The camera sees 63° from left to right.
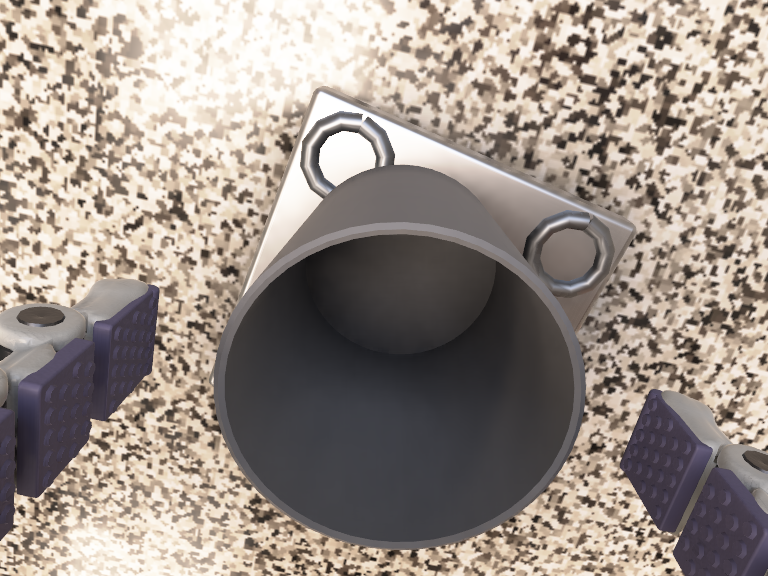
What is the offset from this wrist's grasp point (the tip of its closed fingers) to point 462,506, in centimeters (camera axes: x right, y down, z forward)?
(1.7, 3.5, 1.3)

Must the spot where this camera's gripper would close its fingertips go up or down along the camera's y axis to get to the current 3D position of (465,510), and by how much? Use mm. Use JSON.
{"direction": "down", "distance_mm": 35}

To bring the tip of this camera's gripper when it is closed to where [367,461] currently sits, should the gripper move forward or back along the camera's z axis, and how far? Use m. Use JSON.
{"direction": "forward", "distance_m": 0.034}

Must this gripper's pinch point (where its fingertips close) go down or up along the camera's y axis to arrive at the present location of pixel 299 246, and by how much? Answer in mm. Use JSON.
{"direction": "up", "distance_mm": 30}

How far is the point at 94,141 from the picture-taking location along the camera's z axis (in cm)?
24.2

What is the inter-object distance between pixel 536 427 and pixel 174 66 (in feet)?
0.594

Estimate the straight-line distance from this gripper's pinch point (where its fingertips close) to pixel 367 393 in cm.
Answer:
6.9

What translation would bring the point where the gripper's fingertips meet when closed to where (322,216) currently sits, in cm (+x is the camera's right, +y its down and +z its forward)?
(-1.9, -4.0, 1.0)

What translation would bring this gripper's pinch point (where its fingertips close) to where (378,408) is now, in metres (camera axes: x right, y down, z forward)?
(-0.006, 0.019, 0.060)

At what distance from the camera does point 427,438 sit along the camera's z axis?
19.2 centimetres

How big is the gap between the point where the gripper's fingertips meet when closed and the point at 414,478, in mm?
43

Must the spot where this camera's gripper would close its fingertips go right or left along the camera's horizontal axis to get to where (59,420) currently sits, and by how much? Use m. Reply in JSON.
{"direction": "left", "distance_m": 0.059}

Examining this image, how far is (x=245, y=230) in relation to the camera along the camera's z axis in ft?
0.827

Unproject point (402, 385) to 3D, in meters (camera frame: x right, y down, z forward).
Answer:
(0.007, 0.035, 0.223)

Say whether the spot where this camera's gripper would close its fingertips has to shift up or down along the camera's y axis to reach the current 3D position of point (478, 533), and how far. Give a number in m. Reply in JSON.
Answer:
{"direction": "down", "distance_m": 0.038}

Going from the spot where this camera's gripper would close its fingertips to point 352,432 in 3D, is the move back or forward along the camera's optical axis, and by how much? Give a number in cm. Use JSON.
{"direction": "forward", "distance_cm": 4.4}

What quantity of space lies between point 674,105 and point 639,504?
7.11 inches

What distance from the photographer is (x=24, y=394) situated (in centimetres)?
9.7

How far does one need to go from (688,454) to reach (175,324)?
20.7 cm

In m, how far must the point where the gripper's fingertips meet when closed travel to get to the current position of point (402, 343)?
0.095
